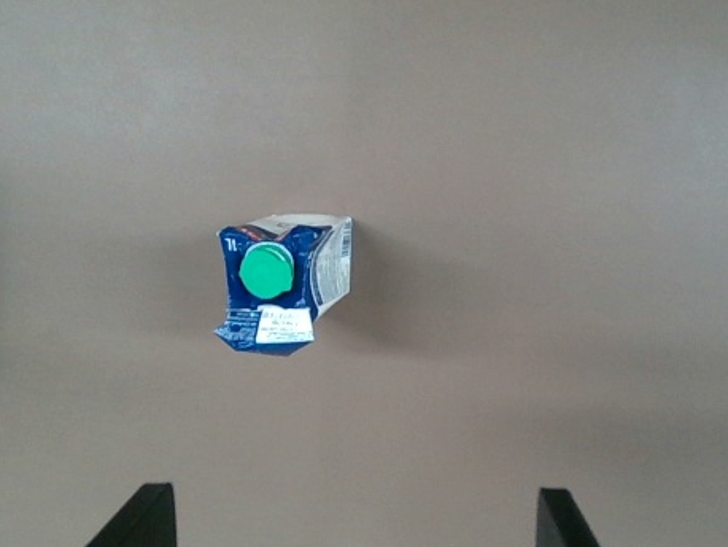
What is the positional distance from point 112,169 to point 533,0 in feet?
1.335

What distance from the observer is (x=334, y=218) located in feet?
1.802

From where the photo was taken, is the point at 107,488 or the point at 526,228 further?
the point at 107,488

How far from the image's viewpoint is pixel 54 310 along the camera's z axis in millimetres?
603

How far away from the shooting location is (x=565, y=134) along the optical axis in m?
0.541

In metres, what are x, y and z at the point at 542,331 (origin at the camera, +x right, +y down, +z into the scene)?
(0.168, 0.054, 0.568)

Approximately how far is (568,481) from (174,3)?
574 millimetres

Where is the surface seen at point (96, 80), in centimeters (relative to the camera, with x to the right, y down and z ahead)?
(-24.0, -17.4, 56.7)

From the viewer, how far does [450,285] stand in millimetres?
569

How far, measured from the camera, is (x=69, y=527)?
635 millimetres

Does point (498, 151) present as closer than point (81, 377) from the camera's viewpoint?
Yes

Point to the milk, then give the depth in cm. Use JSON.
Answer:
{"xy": [275, 285], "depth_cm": 37.1}

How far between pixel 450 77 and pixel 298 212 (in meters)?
0.183

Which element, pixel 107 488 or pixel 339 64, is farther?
pixel 107 488

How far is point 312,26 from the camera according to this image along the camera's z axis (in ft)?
1.789

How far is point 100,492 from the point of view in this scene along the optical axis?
627mm

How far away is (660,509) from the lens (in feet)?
1.917

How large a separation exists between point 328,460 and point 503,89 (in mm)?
386
